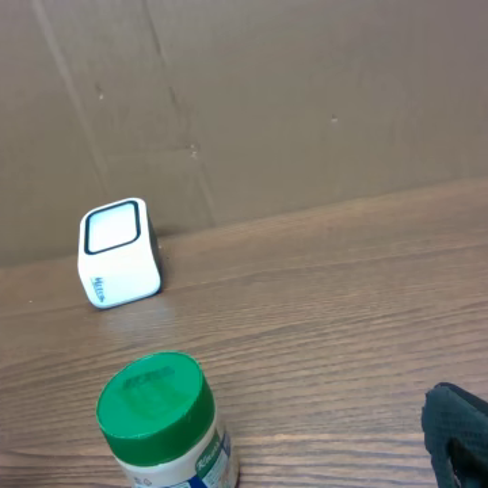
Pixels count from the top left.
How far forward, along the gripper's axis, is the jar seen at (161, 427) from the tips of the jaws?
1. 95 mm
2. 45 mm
1.
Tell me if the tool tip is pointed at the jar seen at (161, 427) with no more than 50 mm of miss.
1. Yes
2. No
2.
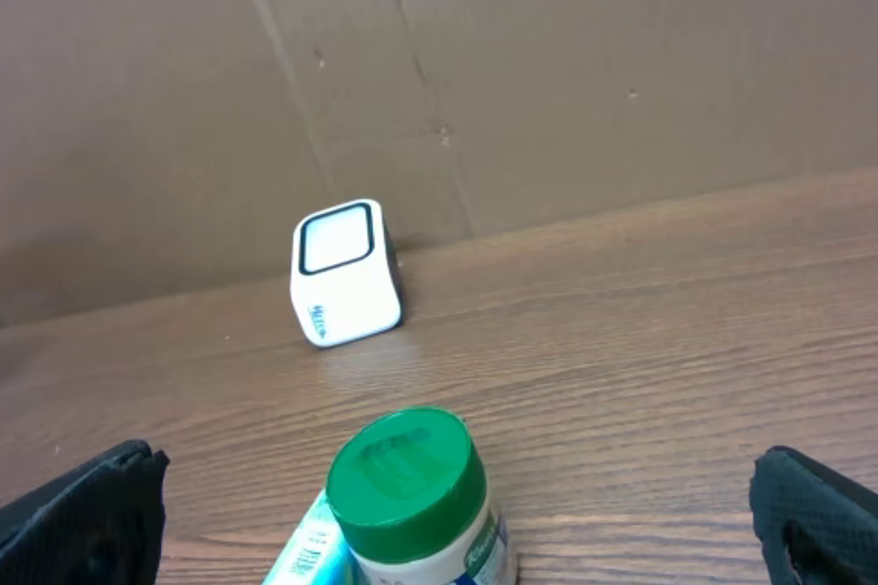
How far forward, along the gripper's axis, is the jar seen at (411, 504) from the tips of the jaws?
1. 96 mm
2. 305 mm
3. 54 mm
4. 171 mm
1.
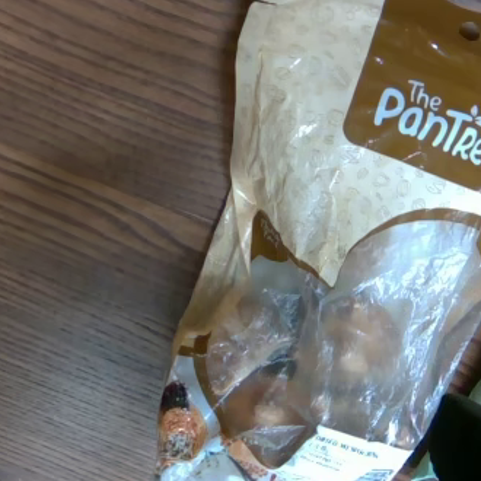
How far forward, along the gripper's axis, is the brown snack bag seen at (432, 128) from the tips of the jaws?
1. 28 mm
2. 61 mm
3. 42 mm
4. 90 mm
4.
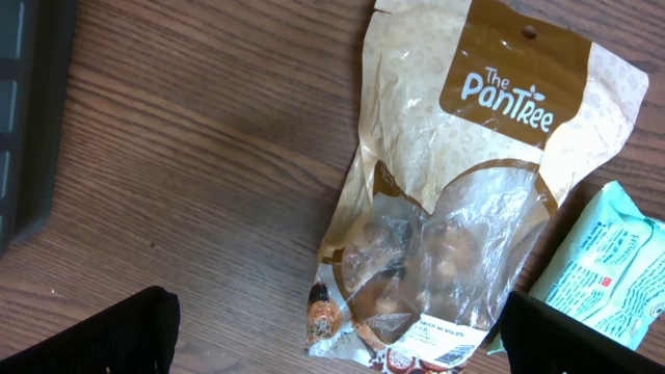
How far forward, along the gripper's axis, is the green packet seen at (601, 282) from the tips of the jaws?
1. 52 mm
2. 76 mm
2.
